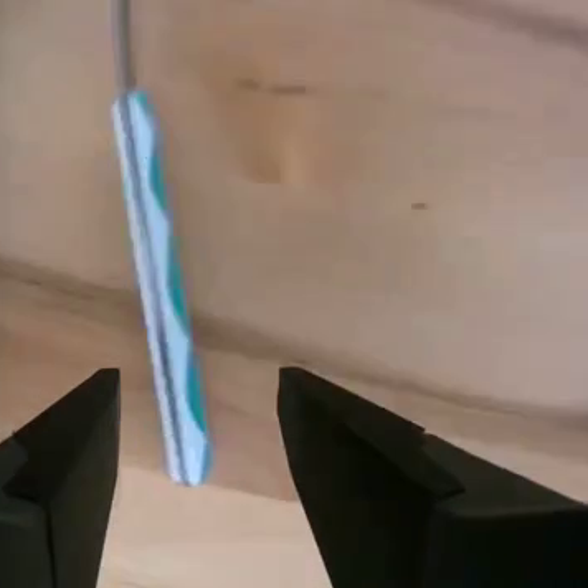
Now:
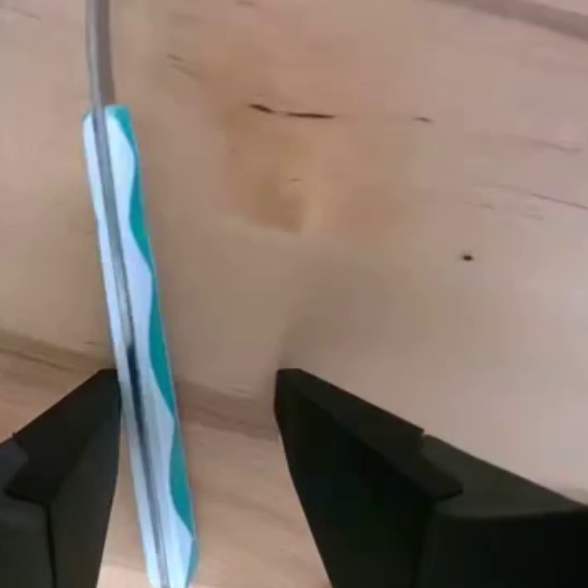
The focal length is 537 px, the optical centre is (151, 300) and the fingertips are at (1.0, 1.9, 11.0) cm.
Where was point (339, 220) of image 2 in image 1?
[316, 176]
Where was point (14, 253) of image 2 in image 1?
[55, 207]
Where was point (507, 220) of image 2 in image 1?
[453, 175]
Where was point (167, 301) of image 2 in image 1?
[182, 245]
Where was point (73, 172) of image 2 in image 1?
[102, 142]
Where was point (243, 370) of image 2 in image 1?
[245, 303]
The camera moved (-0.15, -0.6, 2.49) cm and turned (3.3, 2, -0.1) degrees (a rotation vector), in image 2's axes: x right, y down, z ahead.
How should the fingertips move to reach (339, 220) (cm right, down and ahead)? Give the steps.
In image 1: (316, 176)
Lens distortion: small
With the camera's turn undone = (316, 176) rotated by (-3.3, -2, 0.1) degrees = (294, 210)
Disparity in x = 294 - 339 = -45 px
Pixels from centre = 294 - 151 = 143 px
Depth = (focal length * move right - pixels from centre * move ahead) / disparity = (537 * (-0.15) - 143 * 2.49) / (-45) = (-80.55 - 356.07) / (-45) = -436.62 / (-45) = 9.7 cm
Right of the camera = (x - centre x) * depth / focal length = (339 - 151) * 9.7 / 537 = 3.4 cm
Down from the camera = (y - centre y) * depth / focal length = (220 - 300) * 9.7 / 537 = -1.4 cm
Offset = (right, down, depth) - fingertips = (3.4, -1.4, 9.7) - (1.0, 1.9, 11.0) = (2.4, -3.3, -1.3) cm
Between the fingers? no
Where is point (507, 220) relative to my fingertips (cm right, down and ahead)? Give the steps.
In image 1: (453, 175)
Lens distortion: small
With the camera's turn undone = (453, 175) rotated by (-3.3, -2, 0.1) degrees = (426, 210)
Disparity in x = 426 - 507 = -81 px
Pixels from centre = 426 - 151 = 275 px
Depth = (focal length * move right - pixels from centre * move ahead) / disparity = (537 * (-0.15) - 275 * 2.49) / (-81) = (-80.55 - 684.75) / (-81) = -765.3 / (-81) = 9.4 cm
Right of the camera = (x - centre x) * depth / focal length = (507 - 151) * 9.4 / 537 = 6.2 cm
Down from the camera = (y - centre y) * depth / focal length = (220 - 300) * 9.4 / 537 = -1.4 cm
Offset = (right, down, depth) - fingertips = (6.2, -1.4, 9.4) - (1.0, 1.9, 11.0) = (5.2, -3.3, -1.6) cm
Between the fingers? no
